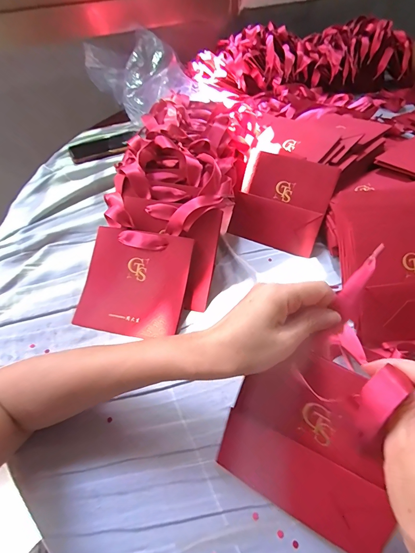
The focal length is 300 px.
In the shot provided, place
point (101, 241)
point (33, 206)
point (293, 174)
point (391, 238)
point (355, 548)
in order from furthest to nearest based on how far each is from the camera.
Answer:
1. point (33, 206)
2. point (293, 174)
3. point (101, 241)
4. point (391, 238)
5. point (355, 548)

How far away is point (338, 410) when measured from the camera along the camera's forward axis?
0.768 ft

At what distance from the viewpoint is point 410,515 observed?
0.586 ft

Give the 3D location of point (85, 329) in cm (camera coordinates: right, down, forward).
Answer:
(-15.9, 6.9, 39.6)

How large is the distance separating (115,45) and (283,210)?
65.7 centimetres

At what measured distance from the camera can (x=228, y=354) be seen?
0.725ft

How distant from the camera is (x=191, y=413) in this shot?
12.86 inches

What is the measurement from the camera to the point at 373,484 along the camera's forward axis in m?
0.22

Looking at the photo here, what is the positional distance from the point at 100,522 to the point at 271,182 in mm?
471

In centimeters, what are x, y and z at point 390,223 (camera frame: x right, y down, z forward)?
(22.3, -6.5, 37.2)

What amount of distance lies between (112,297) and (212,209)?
0.17 m

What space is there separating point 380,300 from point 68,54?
94.6 cm

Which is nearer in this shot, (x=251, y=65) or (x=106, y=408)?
(x=106, y=408)

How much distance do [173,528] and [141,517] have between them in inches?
1.17

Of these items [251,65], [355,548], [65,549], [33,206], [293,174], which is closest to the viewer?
[355,548]

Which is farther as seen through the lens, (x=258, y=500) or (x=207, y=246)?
(x=207, y=246)

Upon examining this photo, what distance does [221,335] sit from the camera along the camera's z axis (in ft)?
0.75

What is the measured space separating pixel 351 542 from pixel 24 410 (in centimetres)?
28.6

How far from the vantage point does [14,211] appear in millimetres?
554

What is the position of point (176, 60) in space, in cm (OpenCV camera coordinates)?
(-8.4, -58.1, 81.9)

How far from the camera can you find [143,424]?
1.043ft

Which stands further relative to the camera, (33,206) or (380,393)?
(33,206)

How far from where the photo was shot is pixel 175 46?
865 mm
